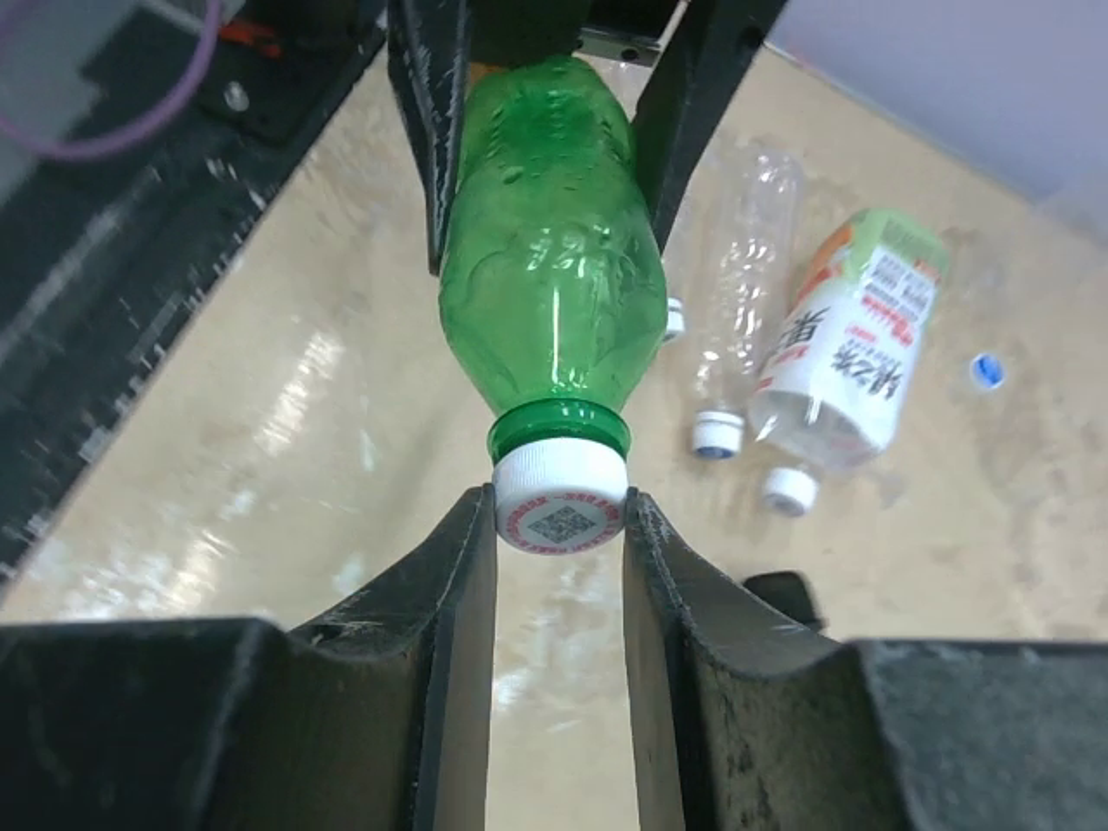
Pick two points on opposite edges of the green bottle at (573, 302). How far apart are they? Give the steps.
True size ≈ 5.6 cm
Opposite edges: (444, 332), (663, 282)
Size in pixels = sqrt((663 - 444)^2 + (332 - 282)^2) = 225 px
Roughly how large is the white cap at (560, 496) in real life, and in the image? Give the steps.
True size ≈ 2.7 cm
Opposite edges: (496, 496), (625, 496)
Size in pixels = 625 - 496 = 129 px
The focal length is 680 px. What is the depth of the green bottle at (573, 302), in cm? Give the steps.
Distance from the camera = focal length * true size / size in pixels = 680 * 5.6 / 225 = 16.9 cm
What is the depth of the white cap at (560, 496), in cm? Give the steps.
Distance from the camera = focal length * true size / size in pixels = 680 * 2.7 / 129 = 14.2 cm
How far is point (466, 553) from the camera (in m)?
0.11
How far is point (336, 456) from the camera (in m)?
0.38
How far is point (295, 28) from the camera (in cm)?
43.2
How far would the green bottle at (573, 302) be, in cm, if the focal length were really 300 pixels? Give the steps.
Distance from the camera = focal length * true size / size in pixels = 300 * 5.6 / 225 = 7.5 cm
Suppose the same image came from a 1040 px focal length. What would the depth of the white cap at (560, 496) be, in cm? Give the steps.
Distance from the camera = focal length * true size / size in pixels = 1040 * 2.7 / 129 = 21.8 cm
